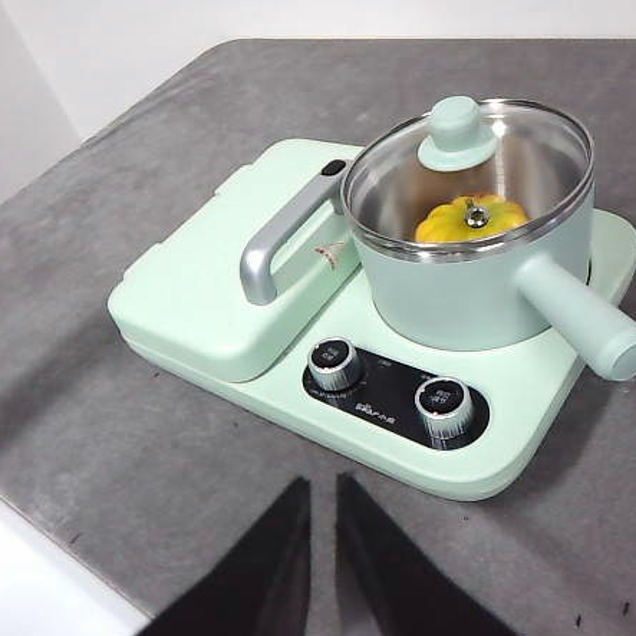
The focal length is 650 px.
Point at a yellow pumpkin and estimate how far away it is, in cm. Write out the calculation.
Position in the image: (444, 226)
Endpoints: (417, 228), (520, 207)
Size in the image = √((520 − 417)² + (228 − 207)²) = 105 px
True size ≈ 6.9 cm
Distance from the camera = focal length × true size / size in the image = 650 × 6.9 / 105 = 42.7 cm
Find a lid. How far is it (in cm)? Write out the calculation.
Position in the image: (520, 151)
Endpoints: (345, 178), (592, 178)
Size in the image = 592 − 345 = 247 px
True size ≈ 15.5 cm
Distance from the camera = focal length × true size / size in the image = 650 × 15.5 / 247 = 40.8 cm
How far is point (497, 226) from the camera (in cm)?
41.6
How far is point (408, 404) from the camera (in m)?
0.410
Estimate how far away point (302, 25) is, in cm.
101.5
